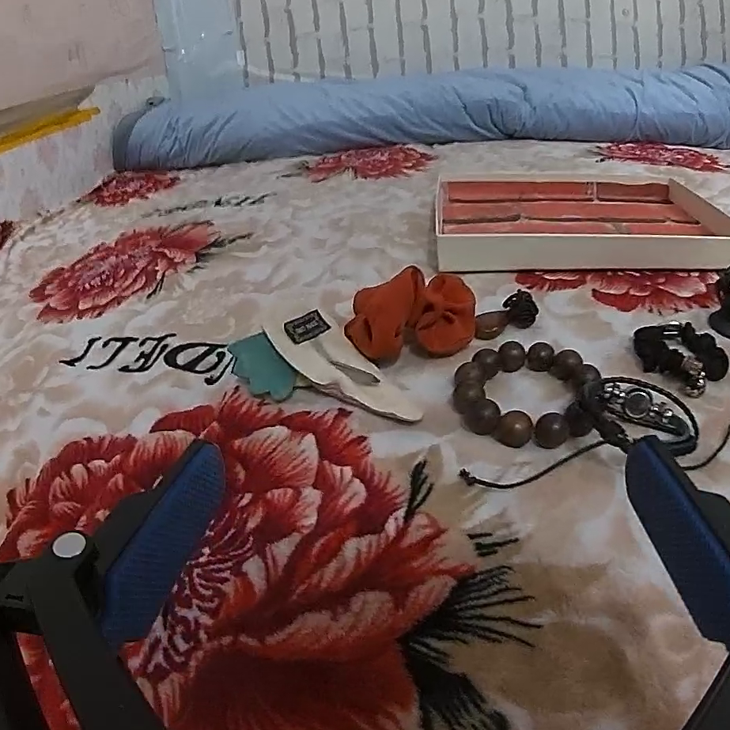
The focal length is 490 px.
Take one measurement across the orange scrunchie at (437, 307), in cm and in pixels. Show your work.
Actual span ≈ 8.6 cm
Edges: (353, 317), (474, 308)
Apparent span = sqrt((474 - 353)^2 + (317 - 308)^2) = 121 px
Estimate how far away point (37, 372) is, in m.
0.327
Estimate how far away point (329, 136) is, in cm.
100.5
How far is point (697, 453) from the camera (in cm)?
21.8
